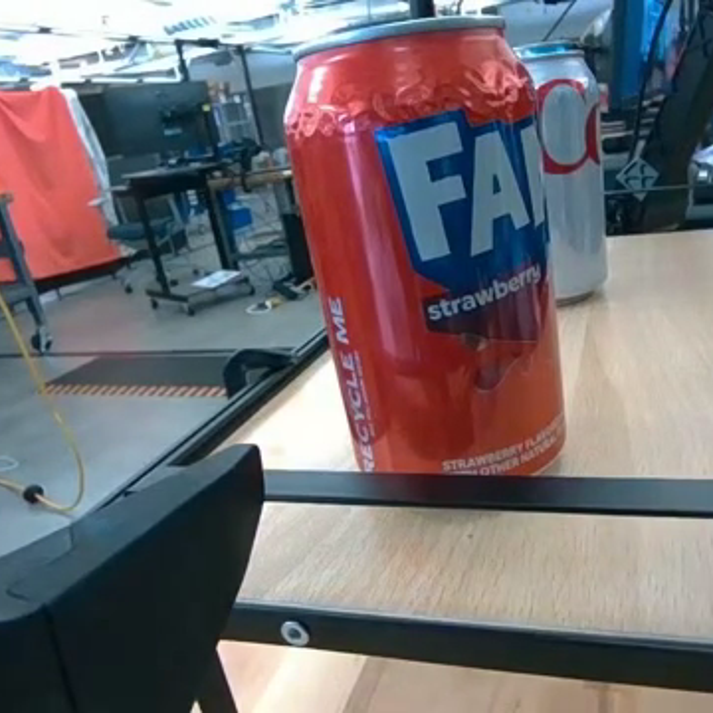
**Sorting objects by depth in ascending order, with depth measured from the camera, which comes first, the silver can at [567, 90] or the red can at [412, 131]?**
the red can

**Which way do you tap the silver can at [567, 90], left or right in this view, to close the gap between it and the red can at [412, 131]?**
left

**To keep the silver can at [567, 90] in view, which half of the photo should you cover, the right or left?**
left

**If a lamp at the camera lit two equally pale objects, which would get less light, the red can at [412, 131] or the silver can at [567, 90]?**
the silver can

